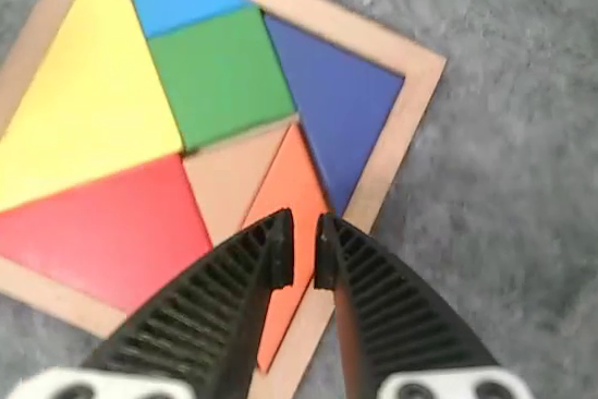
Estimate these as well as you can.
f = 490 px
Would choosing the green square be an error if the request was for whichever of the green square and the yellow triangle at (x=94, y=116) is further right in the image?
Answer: no
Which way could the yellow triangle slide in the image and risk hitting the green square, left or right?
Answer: right
